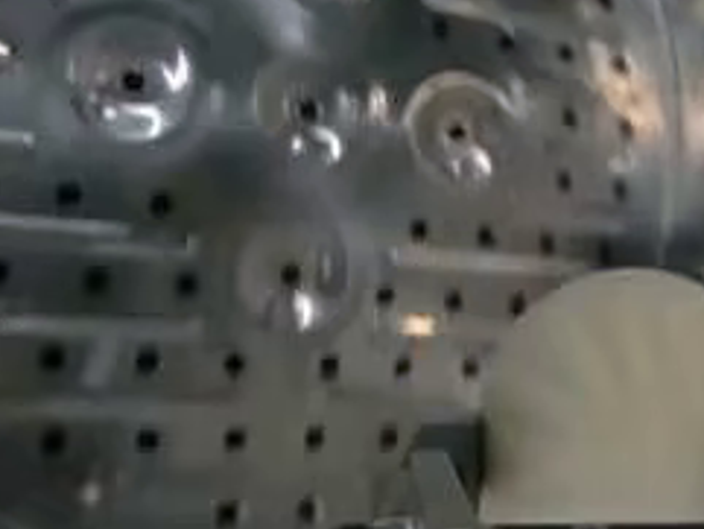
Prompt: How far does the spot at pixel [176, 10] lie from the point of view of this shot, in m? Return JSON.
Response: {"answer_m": 0.303}

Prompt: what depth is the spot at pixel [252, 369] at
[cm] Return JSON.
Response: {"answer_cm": 31.4}

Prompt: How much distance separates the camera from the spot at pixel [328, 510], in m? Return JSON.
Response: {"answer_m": 0.322}

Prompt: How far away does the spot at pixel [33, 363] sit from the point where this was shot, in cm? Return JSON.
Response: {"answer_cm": 29.8}

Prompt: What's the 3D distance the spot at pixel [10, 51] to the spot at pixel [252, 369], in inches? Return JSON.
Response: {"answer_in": 4.4}

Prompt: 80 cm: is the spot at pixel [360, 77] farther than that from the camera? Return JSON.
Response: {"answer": false}

